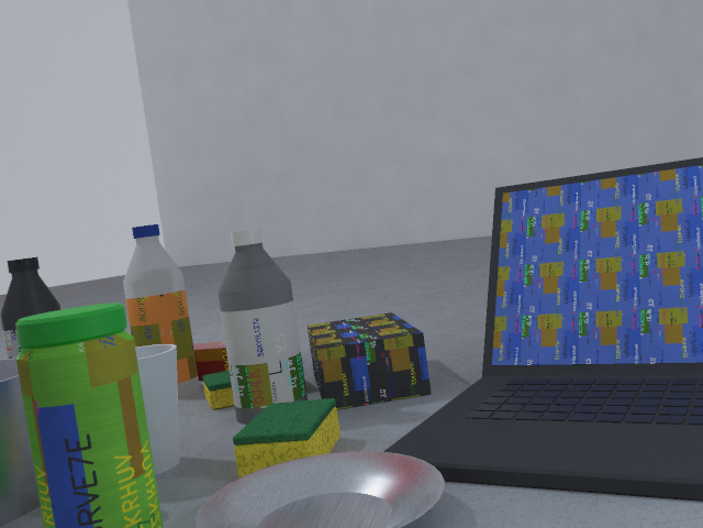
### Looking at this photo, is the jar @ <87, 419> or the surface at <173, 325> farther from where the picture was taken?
It's the surface at <173, 325>.

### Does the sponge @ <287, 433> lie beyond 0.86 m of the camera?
No

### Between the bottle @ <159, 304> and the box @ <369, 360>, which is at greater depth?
The bottle is the more distant one.

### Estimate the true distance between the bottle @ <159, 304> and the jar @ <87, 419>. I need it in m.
Estimated: 0.442 m.

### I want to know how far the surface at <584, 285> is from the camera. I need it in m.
That's 0.643 m.

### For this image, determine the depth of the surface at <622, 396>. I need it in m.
It's roughly 0.531 m from the lens.

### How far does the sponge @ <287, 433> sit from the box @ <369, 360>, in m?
Best guess: 0.181 m.

